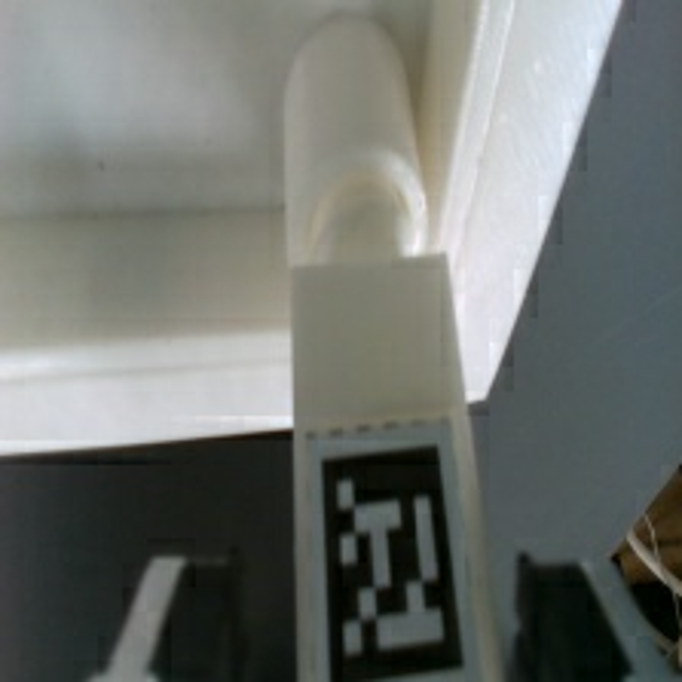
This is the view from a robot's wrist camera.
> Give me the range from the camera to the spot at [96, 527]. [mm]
228 mm
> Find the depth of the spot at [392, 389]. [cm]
8.6 cm
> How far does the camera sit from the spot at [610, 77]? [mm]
135 mm
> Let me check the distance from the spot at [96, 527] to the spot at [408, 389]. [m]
0.196 m
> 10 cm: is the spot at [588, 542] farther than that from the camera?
yes
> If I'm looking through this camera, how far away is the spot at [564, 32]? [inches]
3.6 in
